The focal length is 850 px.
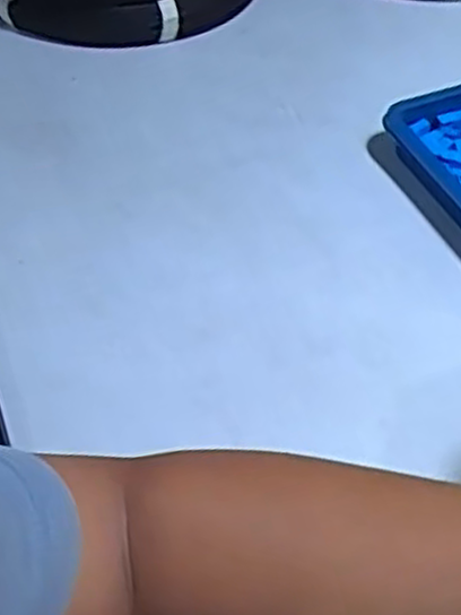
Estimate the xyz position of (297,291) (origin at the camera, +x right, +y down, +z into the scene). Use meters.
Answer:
(0.044, -0.011, 0.552)

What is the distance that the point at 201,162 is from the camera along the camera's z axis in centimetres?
61.6

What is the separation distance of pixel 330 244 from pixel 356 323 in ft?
0.22

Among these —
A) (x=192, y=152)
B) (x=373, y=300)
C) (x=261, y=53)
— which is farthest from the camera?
(x=261, y=53)

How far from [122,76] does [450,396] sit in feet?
1.18

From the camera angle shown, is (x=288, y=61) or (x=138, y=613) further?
(x=288, y=61)

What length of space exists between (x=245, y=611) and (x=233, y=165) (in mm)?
365

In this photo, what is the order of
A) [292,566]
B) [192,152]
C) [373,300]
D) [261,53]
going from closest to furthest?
[292,566] → [373,300] → [192,152] → [261,53]

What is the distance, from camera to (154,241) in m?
0.56

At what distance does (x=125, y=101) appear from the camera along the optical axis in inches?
25.28

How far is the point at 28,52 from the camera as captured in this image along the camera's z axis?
0.69 m

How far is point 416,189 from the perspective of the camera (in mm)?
615

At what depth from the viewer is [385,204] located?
612 millimetres

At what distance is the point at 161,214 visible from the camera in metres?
0.58

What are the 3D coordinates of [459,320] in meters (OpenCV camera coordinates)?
(0.146, 0.008, 0.545)

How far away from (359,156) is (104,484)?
1.220ft

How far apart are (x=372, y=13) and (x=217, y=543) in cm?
57.6

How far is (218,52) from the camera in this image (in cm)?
70.8

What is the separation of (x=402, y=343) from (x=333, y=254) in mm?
81

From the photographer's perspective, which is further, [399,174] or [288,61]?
[288,61]

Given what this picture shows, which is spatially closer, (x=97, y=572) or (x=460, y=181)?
(x=97, y=572)

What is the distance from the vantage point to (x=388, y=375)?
1.694ft

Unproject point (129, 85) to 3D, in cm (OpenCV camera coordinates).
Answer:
(-7.9, -17.4, 65.8)
